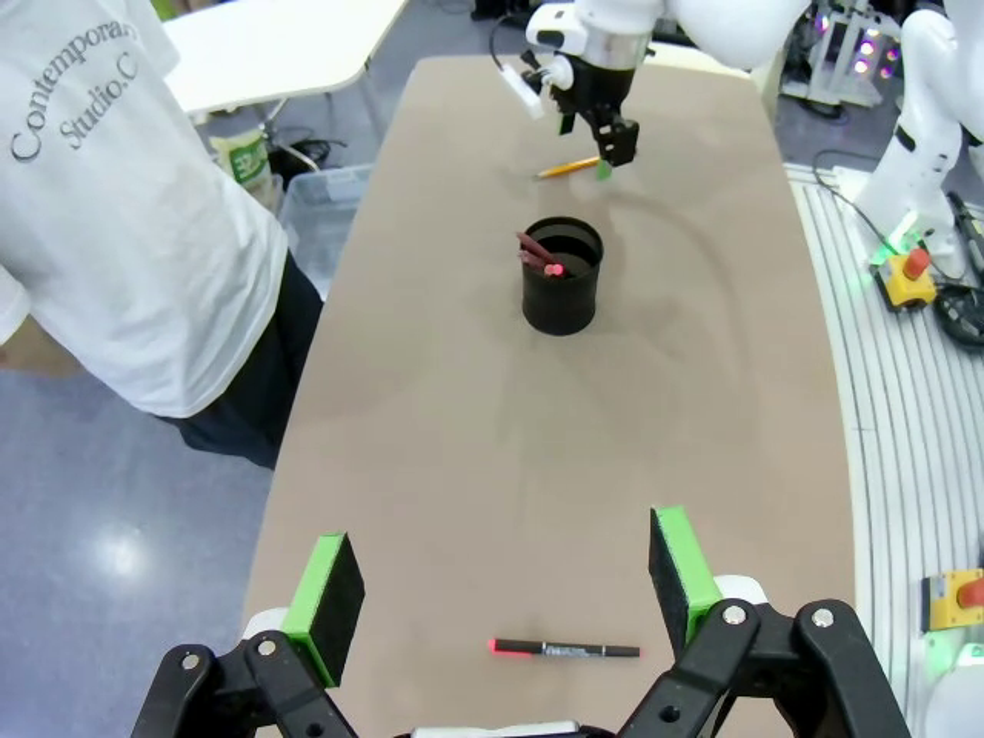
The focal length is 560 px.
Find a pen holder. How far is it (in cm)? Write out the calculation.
Position in the image: (558, 303)
Edges: (552, 334), (568, 217)
Size in pixels = sqrt((568 - 552)**2 + (334 - 217)**2) = 118 px
True size ~ 12.4 cm
Depth = focal length * true size / size in pixels = 560 * 12.4 / 118 = 58.8 cm
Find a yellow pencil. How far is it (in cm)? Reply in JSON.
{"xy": [545, 172], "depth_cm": 71.2}
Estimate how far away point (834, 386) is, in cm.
54.7
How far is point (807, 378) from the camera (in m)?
0.554
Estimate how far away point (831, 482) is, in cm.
49.9
